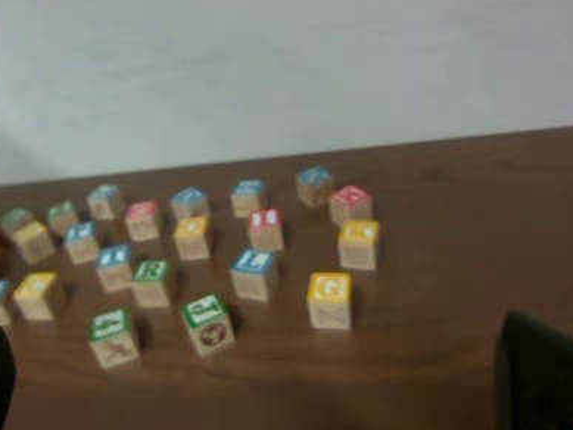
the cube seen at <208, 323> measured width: 3.1cm.
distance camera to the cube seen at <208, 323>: 35.6cm.
